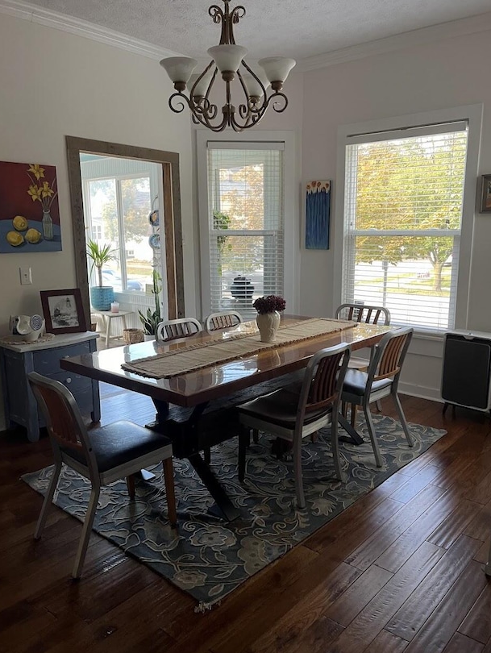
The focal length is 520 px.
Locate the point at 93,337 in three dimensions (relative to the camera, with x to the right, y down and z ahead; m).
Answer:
(-1.13, 0.08, 3.87)

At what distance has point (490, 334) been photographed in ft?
12.6

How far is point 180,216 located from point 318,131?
1.52m

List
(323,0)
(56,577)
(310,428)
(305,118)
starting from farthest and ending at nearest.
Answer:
(305,118) > (323,0) > (310,428) > (56,577)

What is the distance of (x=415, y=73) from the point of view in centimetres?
419

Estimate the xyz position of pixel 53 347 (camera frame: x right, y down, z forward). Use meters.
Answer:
(-1.33, 0.14, 3.58)

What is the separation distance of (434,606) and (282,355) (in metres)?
1.36

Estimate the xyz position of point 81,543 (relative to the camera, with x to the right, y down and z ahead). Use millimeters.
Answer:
(-692, 919, 2184)

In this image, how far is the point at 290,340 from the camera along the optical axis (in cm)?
314

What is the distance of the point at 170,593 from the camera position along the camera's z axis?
207 cm

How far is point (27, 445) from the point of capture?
3522mm

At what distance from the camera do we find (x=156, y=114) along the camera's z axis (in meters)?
4.56

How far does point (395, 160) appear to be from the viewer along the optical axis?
444 cm

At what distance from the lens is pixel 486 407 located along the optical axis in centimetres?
380

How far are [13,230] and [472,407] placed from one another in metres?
3.58

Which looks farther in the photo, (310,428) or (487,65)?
(487,65)

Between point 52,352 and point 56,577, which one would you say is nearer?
point 56,577

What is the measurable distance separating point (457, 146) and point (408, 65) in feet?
2.64

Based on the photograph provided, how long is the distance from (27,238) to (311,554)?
288 centimetres

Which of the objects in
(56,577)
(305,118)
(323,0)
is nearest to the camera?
(56,577)

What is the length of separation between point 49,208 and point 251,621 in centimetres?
313

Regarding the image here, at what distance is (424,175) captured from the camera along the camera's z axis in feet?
14.0

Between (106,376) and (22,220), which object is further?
(22,220)
